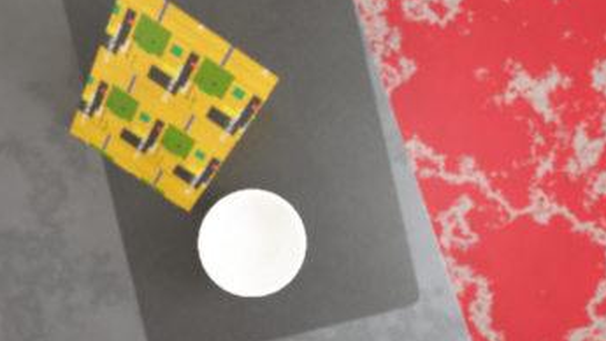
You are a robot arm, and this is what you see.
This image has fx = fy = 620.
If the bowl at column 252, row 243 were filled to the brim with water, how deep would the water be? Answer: 3.1cm
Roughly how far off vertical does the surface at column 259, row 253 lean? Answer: 90°
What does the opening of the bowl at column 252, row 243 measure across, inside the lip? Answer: 9.0cm
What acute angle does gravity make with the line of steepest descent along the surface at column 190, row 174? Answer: 45°
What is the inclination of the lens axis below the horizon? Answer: 83°
